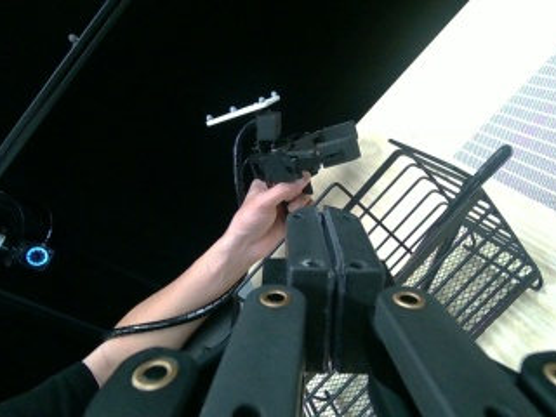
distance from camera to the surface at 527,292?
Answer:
Maybe 28.0 cm.
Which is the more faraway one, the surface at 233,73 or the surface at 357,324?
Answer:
I think the surface at 233,73.
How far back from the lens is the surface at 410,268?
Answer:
Close to 20.8 cm.
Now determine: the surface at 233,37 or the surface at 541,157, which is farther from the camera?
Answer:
The surface at 233,37.
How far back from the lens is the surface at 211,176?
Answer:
Its depth is about 118.8 cm.
